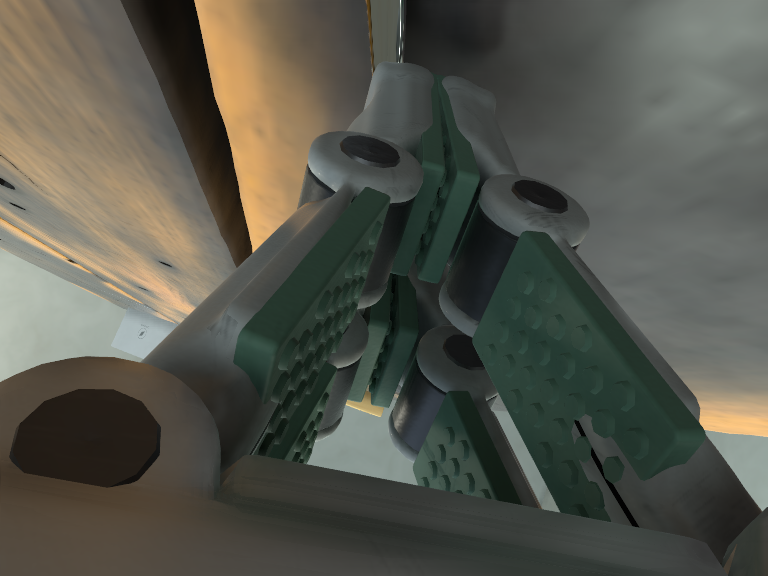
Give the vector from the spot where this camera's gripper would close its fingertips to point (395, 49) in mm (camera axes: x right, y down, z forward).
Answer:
(-1, -32, -5)

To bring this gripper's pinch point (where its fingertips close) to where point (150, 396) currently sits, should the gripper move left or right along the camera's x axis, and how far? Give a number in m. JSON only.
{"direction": "left", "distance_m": 0.020}

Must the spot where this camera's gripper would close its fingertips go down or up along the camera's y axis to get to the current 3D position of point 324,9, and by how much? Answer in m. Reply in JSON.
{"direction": "up", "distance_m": 0.043}

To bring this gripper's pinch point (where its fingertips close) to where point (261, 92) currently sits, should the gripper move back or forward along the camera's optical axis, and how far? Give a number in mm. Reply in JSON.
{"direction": "forward", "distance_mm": 49}

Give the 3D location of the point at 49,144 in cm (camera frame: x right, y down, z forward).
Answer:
(-17.3, -7.4, 32.4)

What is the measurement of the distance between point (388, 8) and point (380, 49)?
0.038 feet

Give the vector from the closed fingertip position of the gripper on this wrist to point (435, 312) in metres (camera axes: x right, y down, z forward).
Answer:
(0.006, 0.019, -0.015)

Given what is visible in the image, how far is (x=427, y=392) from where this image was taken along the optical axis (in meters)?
0.102

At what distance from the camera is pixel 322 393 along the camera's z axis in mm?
90

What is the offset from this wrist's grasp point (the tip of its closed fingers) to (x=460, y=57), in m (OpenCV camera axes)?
(0.012, -0.033, 0.001)

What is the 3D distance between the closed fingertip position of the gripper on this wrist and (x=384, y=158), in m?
0.046

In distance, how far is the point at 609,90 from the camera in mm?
122

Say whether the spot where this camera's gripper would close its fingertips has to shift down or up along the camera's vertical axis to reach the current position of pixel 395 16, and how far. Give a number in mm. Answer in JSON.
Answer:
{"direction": "up", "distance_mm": 35}

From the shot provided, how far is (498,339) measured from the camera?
3.29 inches

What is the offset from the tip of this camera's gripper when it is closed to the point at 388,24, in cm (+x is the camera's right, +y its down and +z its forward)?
(-0.3, -3.5, -1.0)

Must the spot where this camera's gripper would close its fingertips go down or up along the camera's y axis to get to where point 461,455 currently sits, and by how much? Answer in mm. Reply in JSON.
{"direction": "down", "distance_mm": 39}

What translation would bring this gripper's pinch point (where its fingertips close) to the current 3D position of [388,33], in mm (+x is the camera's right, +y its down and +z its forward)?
(-3, -34, -8)

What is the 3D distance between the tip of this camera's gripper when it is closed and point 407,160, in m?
0.043
